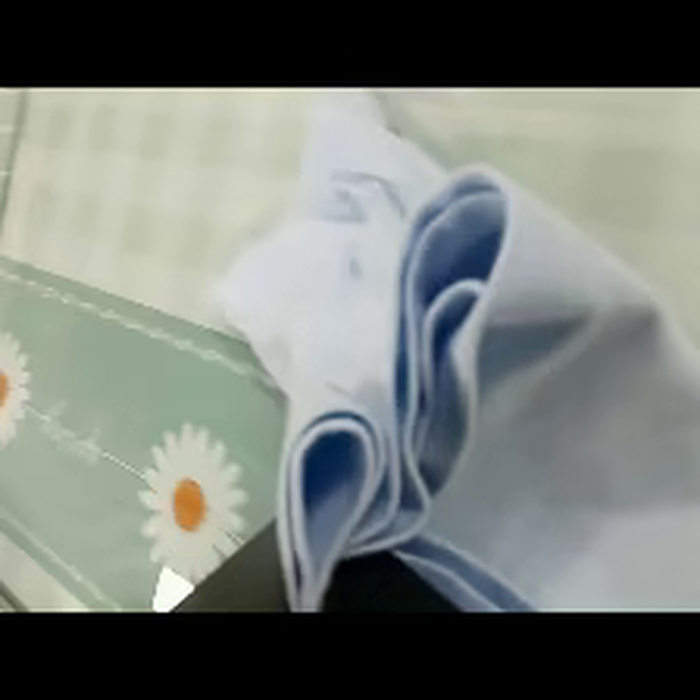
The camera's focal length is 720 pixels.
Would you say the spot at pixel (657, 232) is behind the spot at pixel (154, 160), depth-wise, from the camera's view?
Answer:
no
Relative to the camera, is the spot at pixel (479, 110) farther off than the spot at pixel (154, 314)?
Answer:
no
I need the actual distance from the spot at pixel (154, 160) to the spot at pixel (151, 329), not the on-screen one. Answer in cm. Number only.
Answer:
13.8
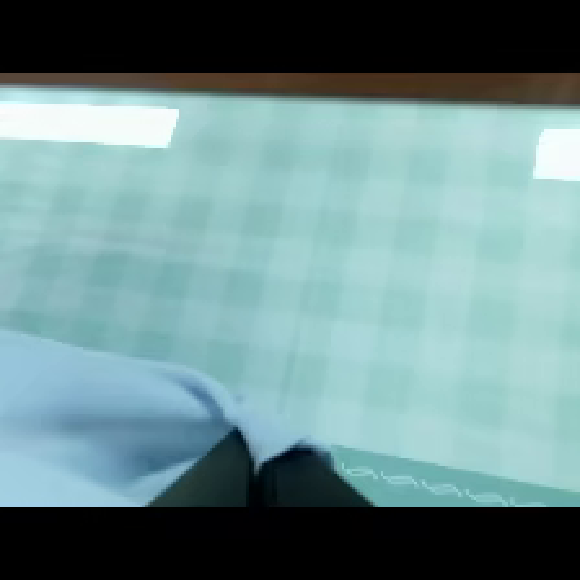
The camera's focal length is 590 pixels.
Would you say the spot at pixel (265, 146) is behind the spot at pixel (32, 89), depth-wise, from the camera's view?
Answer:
no
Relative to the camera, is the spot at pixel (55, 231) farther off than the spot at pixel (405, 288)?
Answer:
yes
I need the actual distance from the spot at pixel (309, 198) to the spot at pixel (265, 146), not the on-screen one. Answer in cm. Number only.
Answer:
8.6
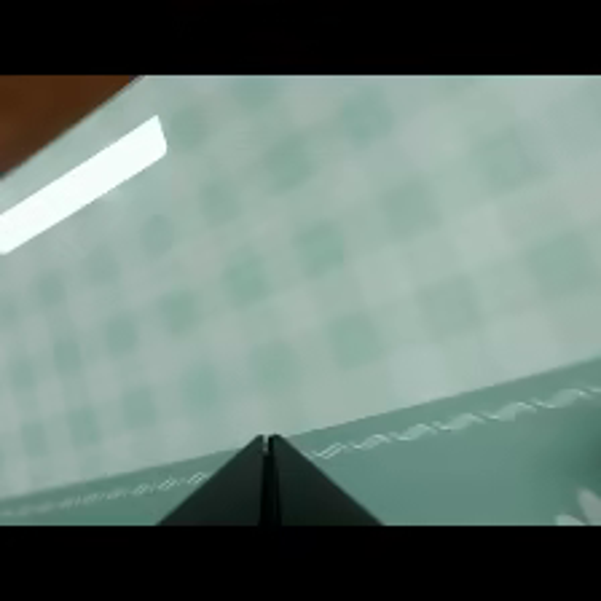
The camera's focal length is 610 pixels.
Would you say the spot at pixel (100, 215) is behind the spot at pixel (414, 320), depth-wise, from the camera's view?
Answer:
yes
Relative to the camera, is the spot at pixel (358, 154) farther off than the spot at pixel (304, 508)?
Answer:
yes
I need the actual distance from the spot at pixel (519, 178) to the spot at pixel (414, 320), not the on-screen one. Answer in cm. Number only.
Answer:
12.2
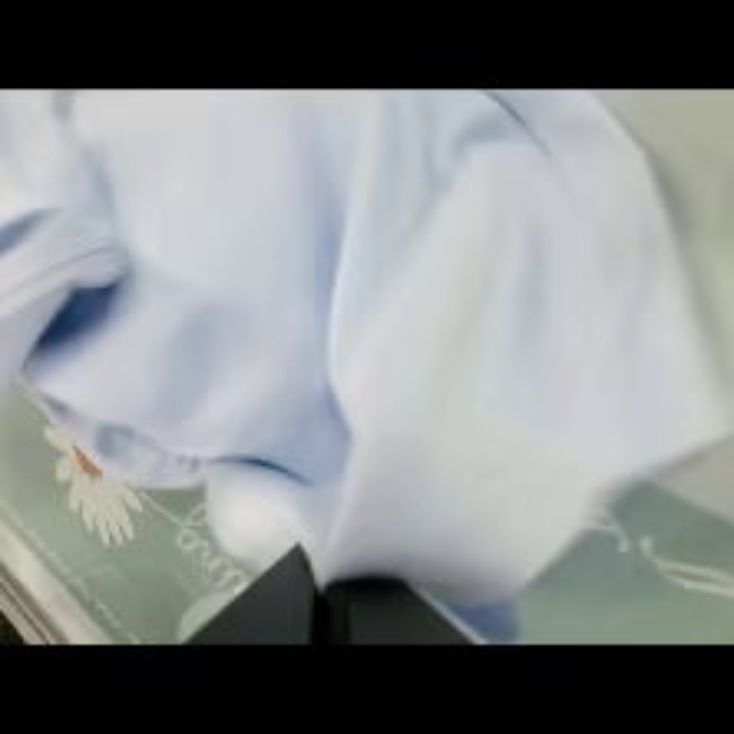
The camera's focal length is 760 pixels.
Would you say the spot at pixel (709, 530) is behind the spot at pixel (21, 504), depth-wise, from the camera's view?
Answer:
no
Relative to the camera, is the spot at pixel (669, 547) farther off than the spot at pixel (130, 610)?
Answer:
no
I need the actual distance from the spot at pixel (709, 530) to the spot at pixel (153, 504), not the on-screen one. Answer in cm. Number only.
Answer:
31.1
